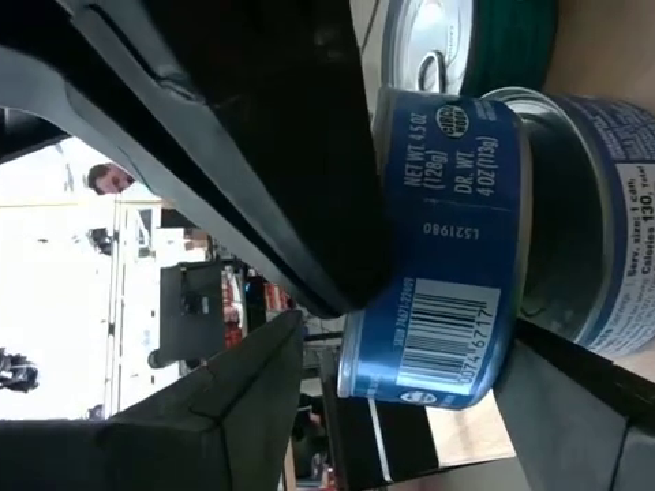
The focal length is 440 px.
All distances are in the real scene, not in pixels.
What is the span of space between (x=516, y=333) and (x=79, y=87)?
0.289 feet

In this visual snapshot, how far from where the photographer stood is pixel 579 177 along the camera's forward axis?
3.97 inches

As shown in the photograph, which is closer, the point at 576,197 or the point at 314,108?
the point at 314,108

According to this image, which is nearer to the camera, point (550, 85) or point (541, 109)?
point (541, 109)

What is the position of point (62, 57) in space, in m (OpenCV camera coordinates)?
(-0.039, -0.028, 0.067)

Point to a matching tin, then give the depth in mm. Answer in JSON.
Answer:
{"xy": [610, 233], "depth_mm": 95}

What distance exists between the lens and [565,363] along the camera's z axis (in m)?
0.072

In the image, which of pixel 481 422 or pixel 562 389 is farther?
pixel 481 422

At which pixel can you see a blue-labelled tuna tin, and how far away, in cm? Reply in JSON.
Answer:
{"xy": [440, 246], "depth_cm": 8.0}

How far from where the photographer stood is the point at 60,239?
4.177 m

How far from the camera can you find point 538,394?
0.077 metres

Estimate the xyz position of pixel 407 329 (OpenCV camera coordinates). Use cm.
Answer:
(1.5, 1.6, 8.3)

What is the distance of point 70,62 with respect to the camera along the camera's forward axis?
0.222 ft

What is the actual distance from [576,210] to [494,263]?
0.125 feet

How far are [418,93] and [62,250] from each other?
474.0 cm

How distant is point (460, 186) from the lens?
0.269 feet

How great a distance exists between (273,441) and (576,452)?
0.051 metres

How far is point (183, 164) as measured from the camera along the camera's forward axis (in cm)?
7.0

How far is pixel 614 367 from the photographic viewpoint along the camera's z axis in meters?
0.070
